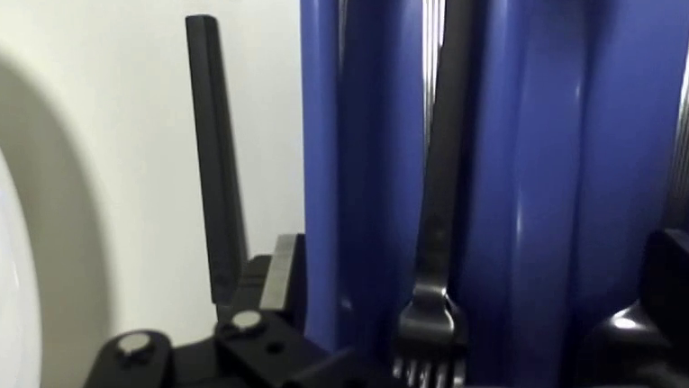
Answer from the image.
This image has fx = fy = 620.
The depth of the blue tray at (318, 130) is 184 millimeters.
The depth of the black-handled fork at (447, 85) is 199 millimeters.
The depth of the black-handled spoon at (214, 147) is 239 millimeters.
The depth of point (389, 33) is 207 millimeters.
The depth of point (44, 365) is 296 millimeters.
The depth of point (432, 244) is 212 millimeters.
